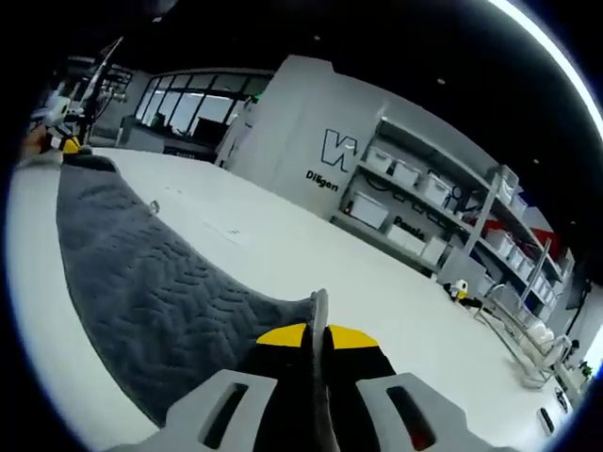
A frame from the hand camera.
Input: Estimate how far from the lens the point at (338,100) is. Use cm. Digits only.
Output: 226.4
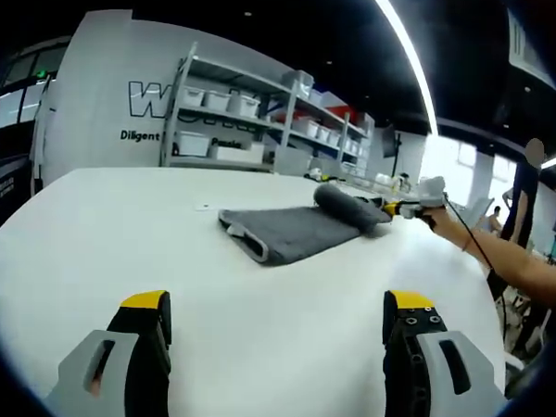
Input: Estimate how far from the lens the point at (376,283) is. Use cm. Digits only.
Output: 22.8
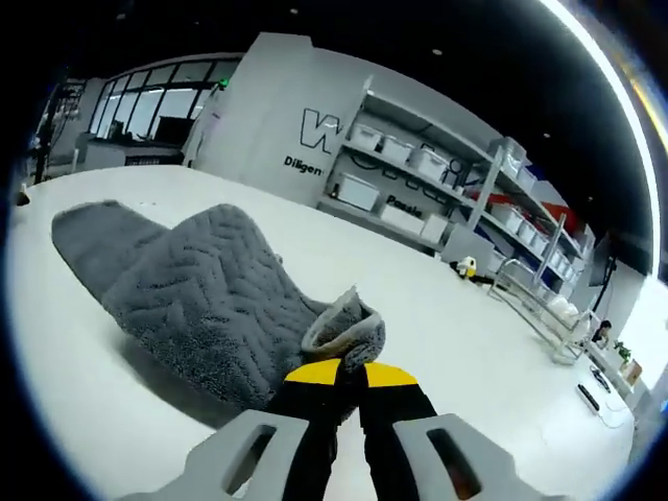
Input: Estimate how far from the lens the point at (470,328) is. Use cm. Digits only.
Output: 37.4
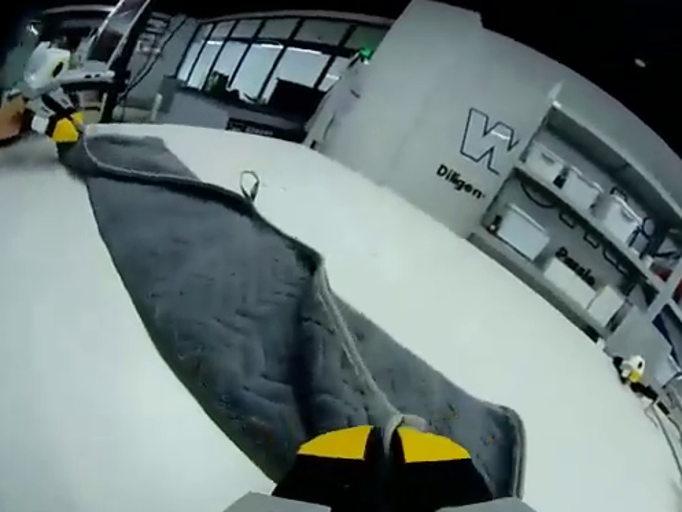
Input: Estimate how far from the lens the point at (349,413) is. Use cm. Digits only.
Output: 12.6
